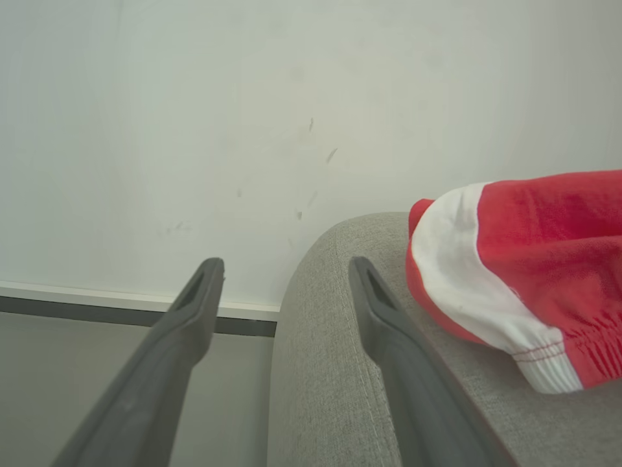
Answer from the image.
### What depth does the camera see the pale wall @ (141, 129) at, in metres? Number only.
0.400

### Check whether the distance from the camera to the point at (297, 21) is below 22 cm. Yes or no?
no

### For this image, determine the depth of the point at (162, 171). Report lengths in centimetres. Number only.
42.4

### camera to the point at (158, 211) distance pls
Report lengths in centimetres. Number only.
44.7

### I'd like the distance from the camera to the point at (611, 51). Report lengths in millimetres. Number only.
381

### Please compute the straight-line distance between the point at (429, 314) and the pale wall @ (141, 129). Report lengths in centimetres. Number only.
40.3

